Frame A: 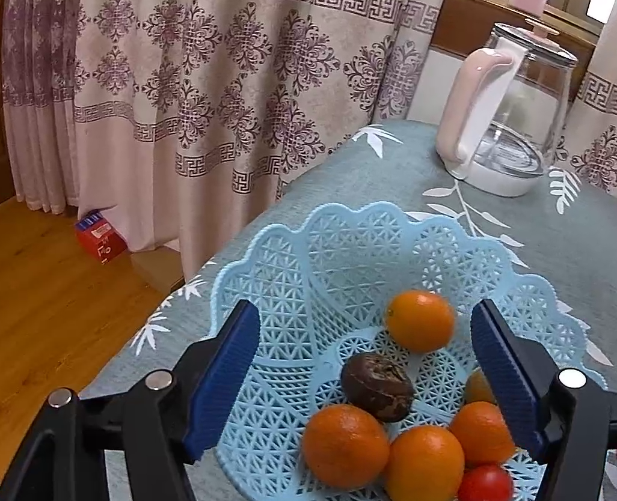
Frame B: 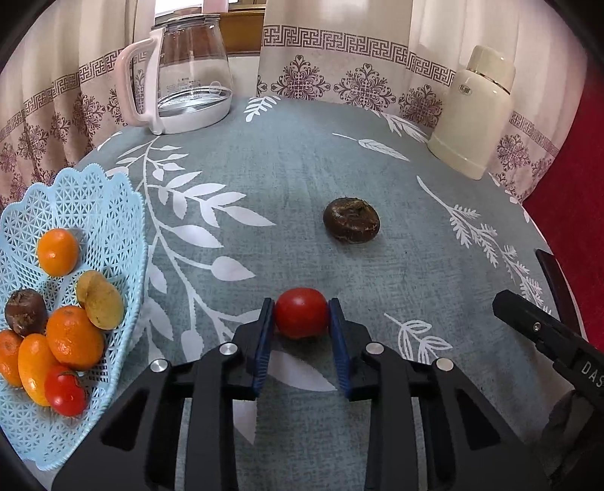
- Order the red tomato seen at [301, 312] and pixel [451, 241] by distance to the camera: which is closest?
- the red tomato seen at [301, 312]
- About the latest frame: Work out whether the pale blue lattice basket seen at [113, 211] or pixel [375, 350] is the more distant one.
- the pale blue lattice basket seen at [113, 211]
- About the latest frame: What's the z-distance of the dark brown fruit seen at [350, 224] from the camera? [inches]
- ~6.3 in
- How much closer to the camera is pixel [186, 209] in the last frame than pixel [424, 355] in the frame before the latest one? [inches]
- 1.6 in
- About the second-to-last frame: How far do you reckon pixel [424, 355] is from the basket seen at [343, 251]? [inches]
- ~3.3 in
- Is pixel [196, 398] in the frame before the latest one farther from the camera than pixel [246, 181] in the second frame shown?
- nope
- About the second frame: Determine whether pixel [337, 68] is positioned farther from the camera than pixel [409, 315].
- yep
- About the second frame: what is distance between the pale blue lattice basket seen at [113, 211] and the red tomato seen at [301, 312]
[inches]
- ~5.7 in
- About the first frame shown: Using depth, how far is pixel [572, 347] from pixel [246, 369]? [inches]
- ~7.7 in
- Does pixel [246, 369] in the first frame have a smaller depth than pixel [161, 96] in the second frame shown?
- yep
